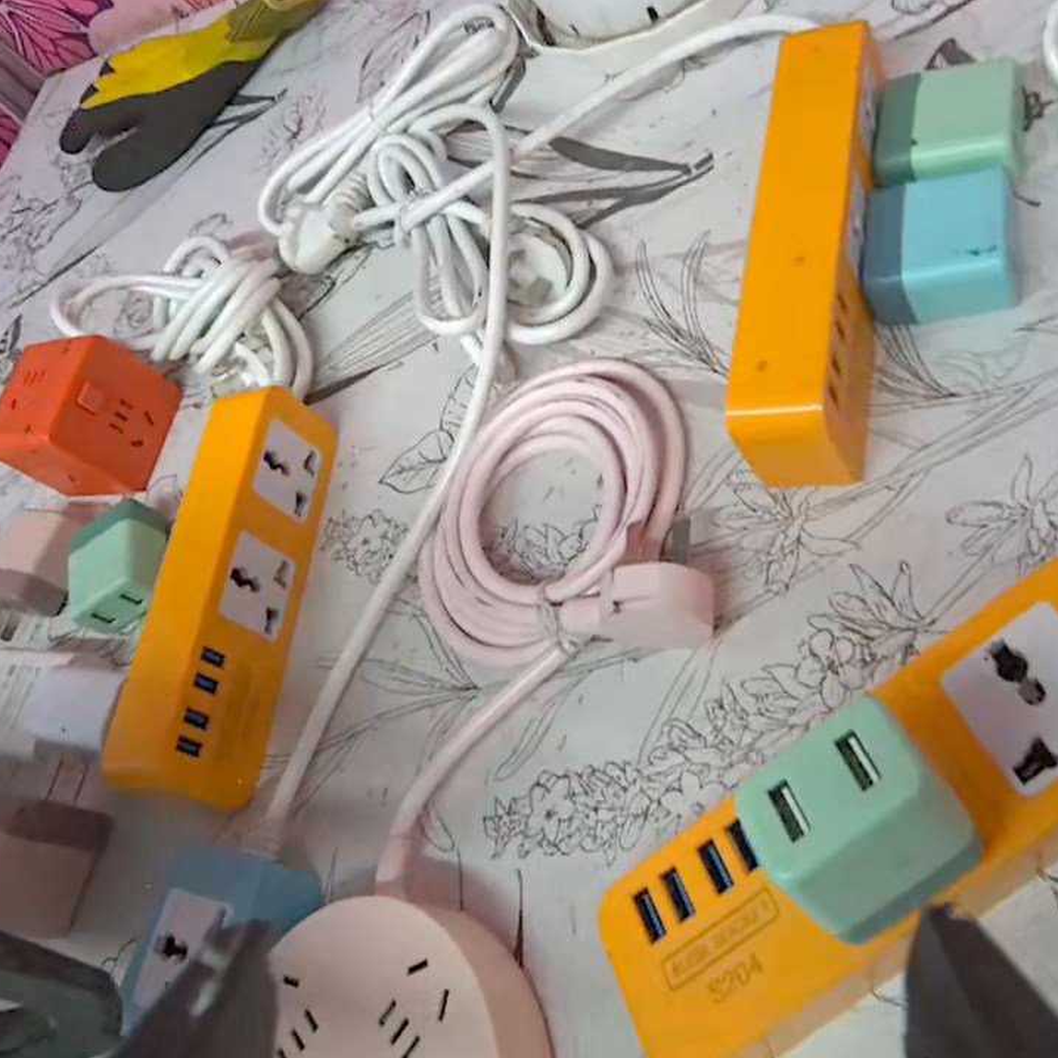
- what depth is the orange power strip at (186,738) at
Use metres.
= 0.37
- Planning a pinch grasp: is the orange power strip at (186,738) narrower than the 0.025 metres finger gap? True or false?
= False.
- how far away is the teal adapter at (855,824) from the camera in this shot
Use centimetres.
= 21
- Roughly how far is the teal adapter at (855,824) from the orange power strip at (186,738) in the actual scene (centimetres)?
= 26
